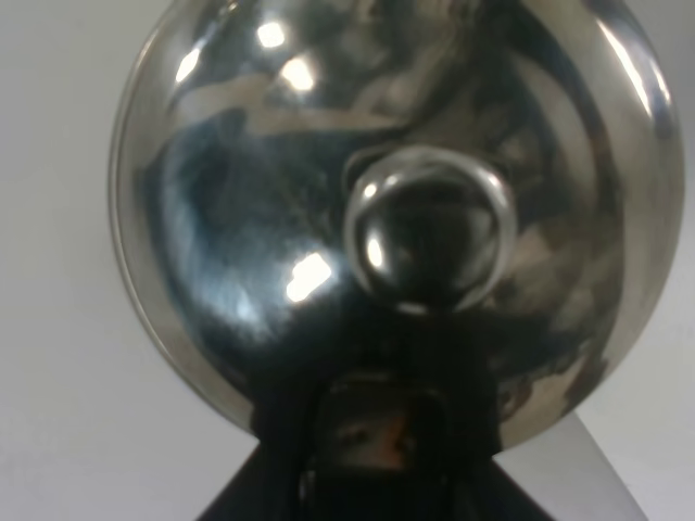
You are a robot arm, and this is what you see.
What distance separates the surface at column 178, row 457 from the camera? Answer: Around 12 in.
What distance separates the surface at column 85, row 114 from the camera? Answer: Around 12 in.
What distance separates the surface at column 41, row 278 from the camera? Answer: Around 12 in.
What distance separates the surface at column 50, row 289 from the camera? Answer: Around 12 in.
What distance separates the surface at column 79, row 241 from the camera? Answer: Around 12 in.
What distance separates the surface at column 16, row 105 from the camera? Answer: Around 12 in.
